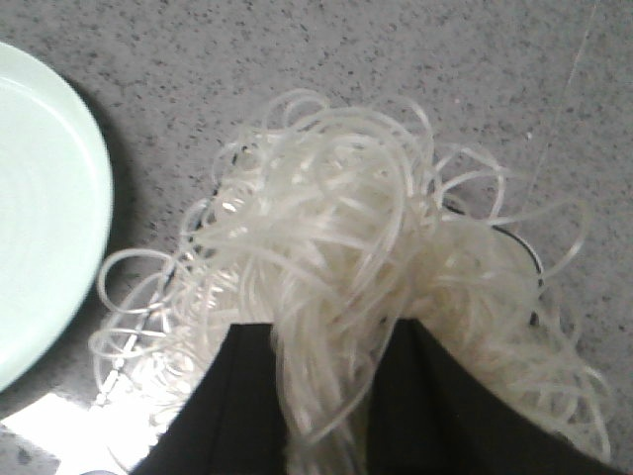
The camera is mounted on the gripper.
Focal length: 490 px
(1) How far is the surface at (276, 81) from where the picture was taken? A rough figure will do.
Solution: Somewhere near 26 cm.
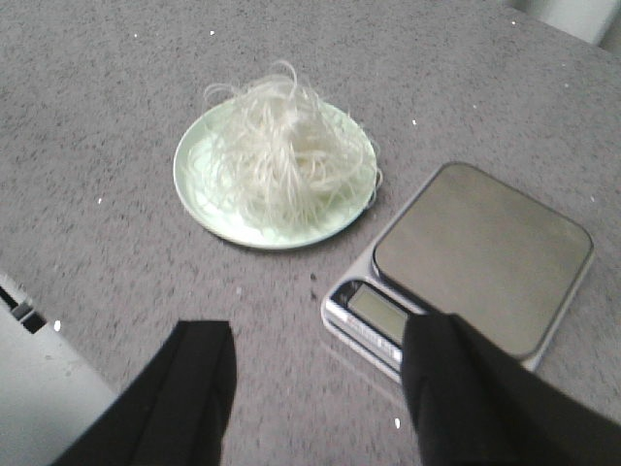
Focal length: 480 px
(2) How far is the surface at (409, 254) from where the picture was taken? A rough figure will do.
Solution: Somewhere near 37 cm.
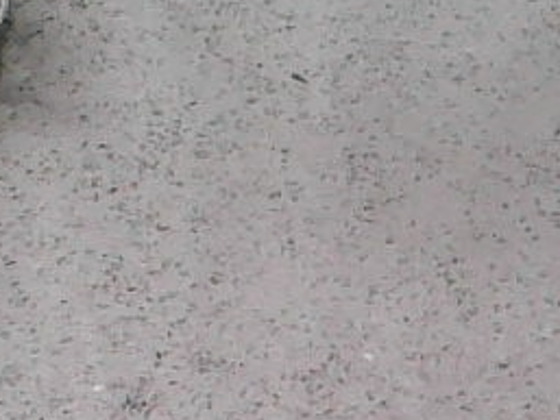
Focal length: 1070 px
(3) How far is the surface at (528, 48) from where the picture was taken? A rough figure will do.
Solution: Somewhere near 39 cm.
